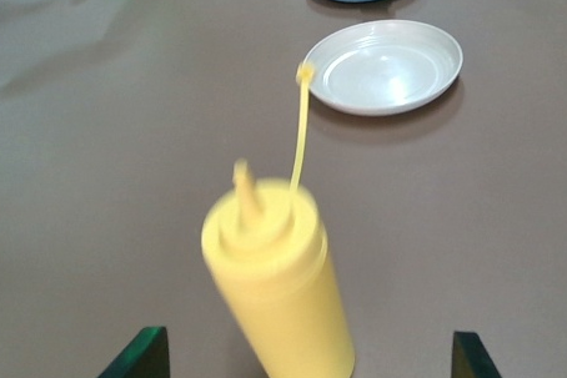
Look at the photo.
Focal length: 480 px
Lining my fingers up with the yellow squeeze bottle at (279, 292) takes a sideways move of 2.0 cm left.
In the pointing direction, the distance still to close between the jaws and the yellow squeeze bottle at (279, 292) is 6.1 cm.
